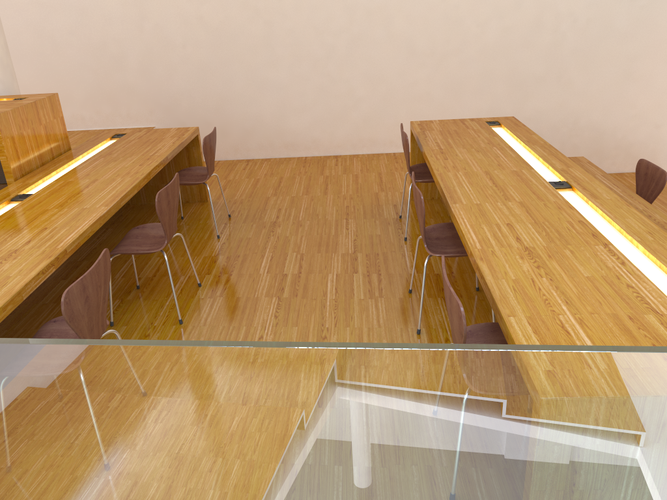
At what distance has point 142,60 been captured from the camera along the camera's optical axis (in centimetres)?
551

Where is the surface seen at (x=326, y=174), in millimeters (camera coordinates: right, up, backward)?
(-68, 690, -5251)

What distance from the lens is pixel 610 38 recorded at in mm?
5332

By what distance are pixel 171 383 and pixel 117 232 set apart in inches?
120

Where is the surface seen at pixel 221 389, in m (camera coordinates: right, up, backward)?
(-0.27, -0.34, -1.40)

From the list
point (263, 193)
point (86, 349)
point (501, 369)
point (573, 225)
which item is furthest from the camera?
point (263, 193)

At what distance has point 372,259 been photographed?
3.54 meters

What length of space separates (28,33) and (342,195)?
11.3 ft

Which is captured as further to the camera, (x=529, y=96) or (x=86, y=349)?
(x=529, y=96)

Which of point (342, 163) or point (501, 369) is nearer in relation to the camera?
point (501, 369)

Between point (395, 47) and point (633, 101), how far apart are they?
236 cm

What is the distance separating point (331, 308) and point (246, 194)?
81.9 inches

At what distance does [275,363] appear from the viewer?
53.1 inches

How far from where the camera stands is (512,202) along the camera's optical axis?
2.60 meters

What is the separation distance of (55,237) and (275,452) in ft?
5.17

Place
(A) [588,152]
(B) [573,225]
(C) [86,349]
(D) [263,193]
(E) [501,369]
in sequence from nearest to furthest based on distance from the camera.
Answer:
(E) [501,369]
(C) [86,349]
(B) [573,225]
(D) [263,193]
(A) [588,152]

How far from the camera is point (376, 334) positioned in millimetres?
2766

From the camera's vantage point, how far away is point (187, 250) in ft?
10.5

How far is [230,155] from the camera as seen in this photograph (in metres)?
5.87

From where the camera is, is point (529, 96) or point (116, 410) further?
point (529, 96)

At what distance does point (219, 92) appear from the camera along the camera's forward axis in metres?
5.62

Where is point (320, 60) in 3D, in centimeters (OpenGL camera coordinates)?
(-13, 179, -547)

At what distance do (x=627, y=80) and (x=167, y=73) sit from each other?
4.39 meters
